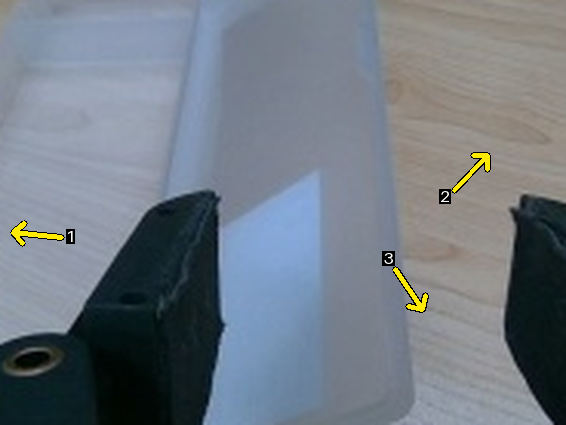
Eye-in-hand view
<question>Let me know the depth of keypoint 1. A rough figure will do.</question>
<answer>208 mm</answer>
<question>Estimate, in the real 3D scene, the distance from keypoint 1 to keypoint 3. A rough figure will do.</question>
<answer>125 mm</answer>
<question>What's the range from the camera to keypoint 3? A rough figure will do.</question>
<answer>180 mm</answer>
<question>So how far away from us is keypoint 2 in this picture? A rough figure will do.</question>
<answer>216 mm</answer>
